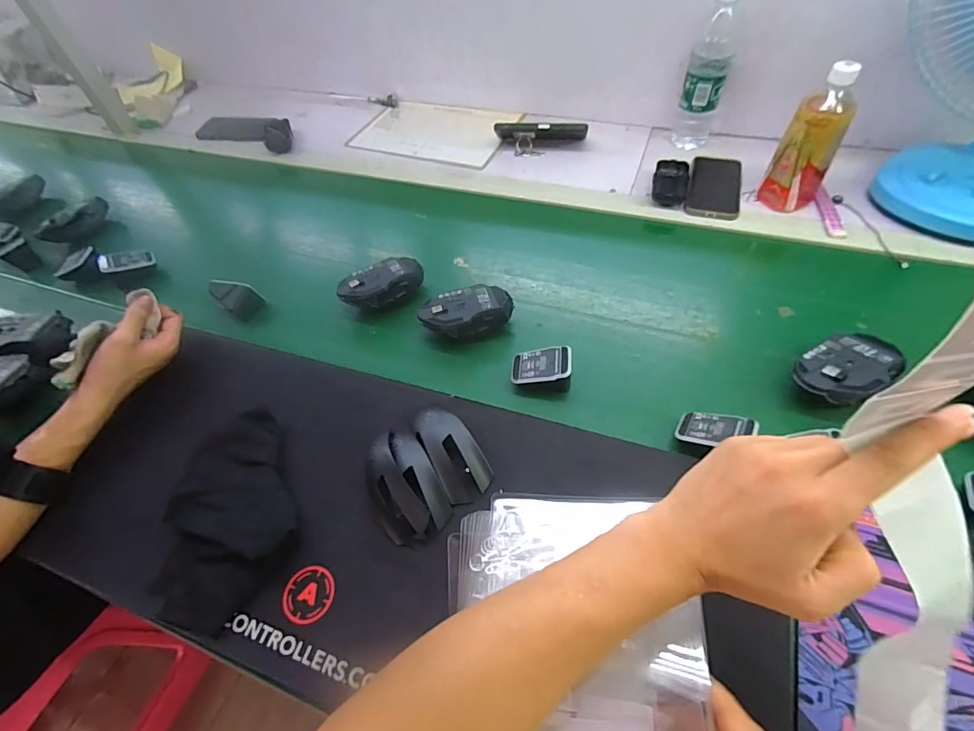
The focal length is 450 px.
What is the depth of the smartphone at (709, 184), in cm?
71.1
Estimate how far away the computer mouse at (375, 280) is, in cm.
61.5
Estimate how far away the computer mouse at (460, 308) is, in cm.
57.3
